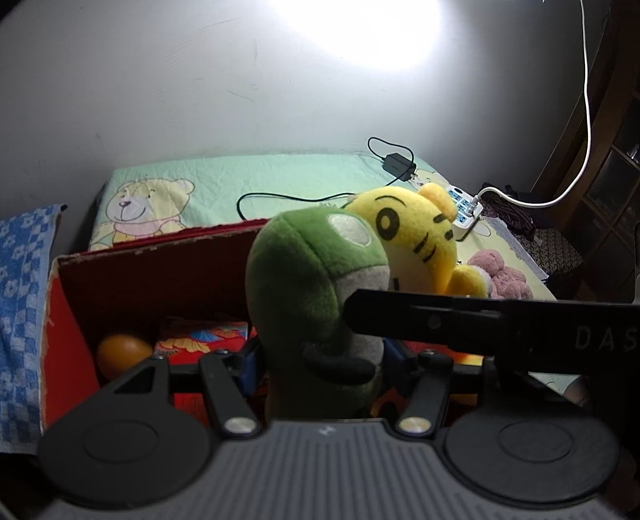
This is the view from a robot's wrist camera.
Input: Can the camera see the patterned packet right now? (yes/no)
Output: Yes
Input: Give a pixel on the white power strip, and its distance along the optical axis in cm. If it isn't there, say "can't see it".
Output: (464, 208), 56.3 centimetres
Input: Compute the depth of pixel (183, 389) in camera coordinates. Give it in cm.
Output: 8.8 centimetres
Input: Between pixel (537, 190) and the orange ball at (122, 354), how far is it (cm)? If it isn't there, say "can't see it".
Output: 171.1 centimetres
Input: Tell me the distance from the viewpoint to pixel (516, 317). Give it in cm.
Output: 6.2 centimetres
